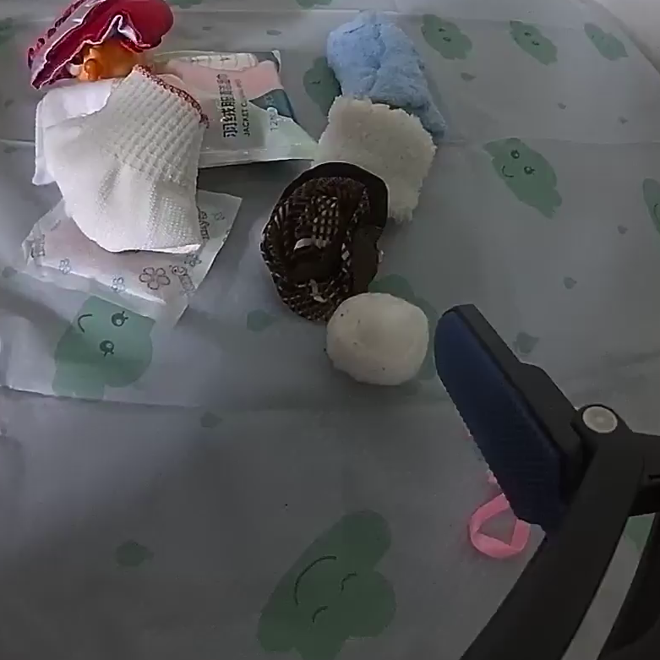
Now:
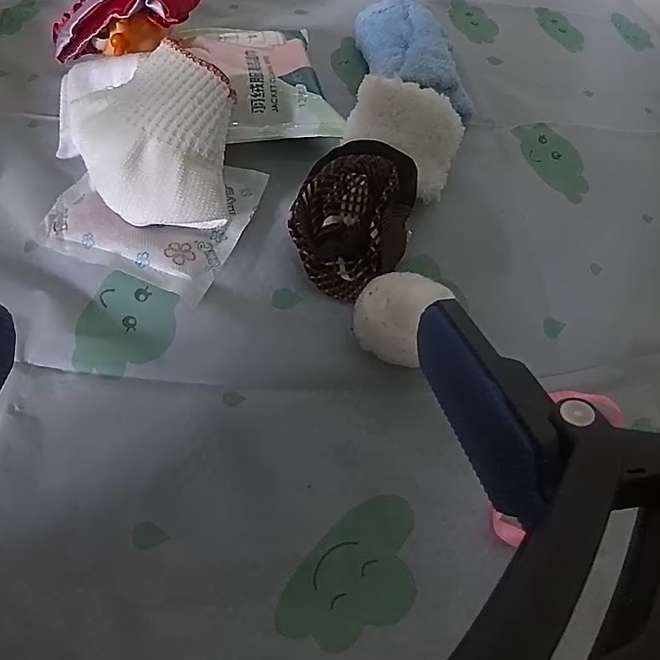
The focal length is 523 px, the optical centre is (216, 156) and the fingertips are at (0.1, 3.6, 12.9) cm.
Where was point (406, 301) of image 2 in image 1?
[378, 322]
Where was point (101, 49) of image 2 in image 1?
[76, 74]
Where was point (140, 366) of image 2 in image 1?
[118, 389]
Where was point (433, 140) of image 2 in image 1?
[404, 160]
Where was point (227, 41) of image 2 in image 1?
[200, 65]
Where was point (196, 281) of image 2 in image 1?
[171, 306]
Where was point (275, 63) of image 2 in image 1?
[247, 86]
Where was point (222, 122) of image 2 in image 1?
[194, 148]
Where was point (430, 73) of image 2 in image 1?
[401, 93]
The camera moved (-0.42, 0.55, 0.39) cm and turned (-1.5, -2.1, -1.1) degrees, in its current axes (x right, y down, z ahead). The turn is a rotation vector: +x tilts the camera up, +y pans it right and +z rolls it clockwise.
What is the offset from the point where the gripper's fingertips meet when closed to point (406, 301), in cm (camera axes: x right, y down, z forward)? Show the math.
Match in image 1: (378, 322)
Lens distortion: too large to triangulate
Estimated depth ≈ 19.0 cm
Right of the camera ≈ 7.5 cm
Down from the camera ≈ 5.7 cm
From the fingertips = (right, down, depth) − fingertips = (7.5, 5.7, 19.0) − (0.1, 3.6, 12.9) = (7.4, 2.1, 6.1) cm
Between the fingers? no
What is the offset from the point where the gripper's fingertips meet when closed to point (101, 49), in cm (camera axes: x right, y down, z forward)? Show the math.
Match in image 1: (76, 74)
Lens distortion: small
Without the rotation = (76, 74) rotated by (1.5, 2.1, 1.1) degrees = (97, 58)
Disparity in y = 58 − 49 = 9 px, too small to triangulate
Estimated depth ≈ 33.5 cm
Right of the camera ≈ -7.6 cm
Down from the camera ≈ -7.1 cm
From the fingertips = (right, down, depth) − fingertips = (-7.6, -7.1, 33.5) − (0.1, 3.6, 12.9) = (-7.7, -10.7, 20.6) cm
Between the fingers? no
